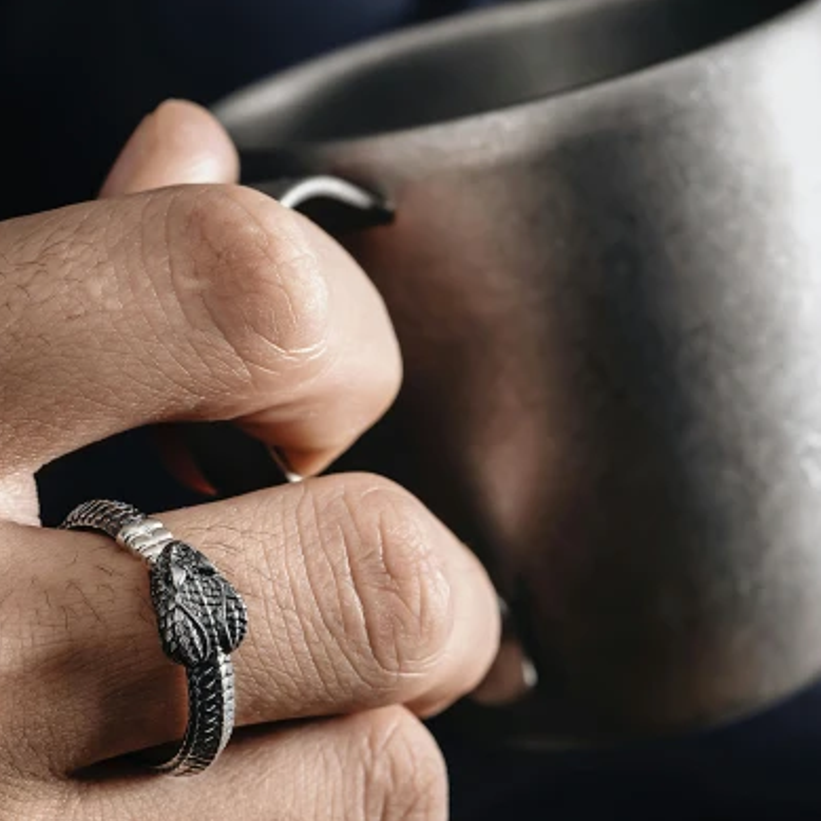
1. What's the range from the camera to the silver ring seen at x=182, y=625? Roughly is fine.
20 centimetres.
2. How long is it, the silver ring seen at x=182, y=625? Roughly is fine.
2 centimetres.
